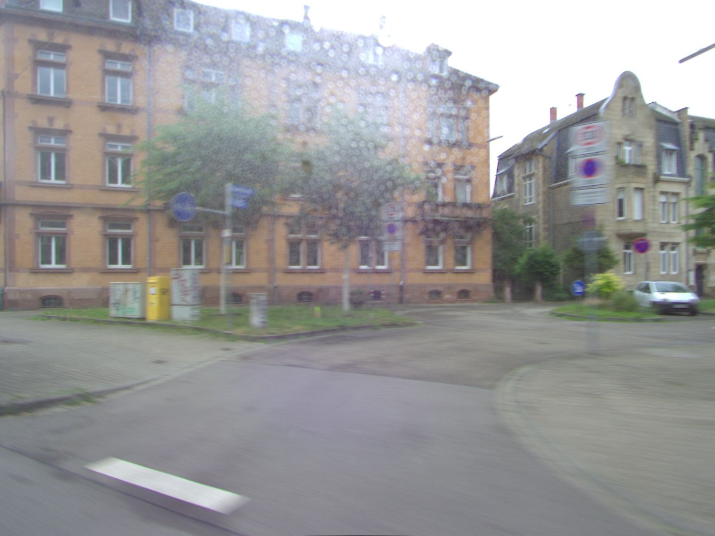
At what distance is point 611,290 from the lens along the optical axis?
61.7 ft

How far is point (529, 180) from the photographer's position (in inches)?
1448

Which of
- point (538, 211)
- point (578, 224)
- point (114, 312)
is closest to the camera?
point (114, 312)

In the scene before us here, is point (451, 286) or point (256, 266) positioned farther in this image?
point (451, 286)

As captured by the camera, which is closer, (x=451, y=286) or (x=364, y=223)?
(x=364, y=223)

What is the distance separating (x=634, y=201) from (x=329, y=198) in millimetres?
25895

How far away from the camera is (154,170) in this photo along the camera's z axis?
42.1 feet

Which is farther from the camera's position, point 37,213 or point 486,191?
point 486,191

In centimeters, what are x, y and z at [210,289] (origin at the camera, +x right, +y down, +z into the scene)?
(-731, 103, 2176)

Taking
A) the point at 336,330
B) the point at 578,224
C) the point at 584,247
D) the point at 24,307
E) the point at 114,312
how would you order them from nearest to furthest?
the point at 336,330 → the point at 114,312 → the point at 24,307 → the point at 584,247 → the point at 578,224

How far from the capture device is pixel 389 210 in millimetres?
14375

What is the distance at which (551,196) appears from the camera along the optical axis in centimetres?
3489

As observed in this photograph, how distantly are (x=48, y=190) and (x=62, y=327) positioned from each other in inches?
443

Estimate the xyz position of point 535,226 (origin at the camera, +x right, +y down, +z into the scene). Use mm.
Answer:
(14467, -3247, 35724)

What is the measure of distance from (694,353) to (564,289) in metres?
24.7

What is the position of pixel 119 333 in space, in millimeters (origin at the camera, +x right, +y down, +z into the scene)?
(-5621, 1505, 10354)

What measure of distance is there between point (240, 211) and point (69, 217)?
1135cm

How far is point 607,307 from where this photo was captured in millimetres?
18827

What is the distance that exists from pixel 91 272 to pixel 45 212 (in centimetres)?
317

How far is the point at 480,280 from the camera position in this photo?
1061 inches

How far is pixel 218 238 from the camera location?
72.4 feet

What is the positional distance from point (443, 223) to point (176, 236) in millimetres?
14764

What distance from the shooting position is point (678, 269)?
3275 cm
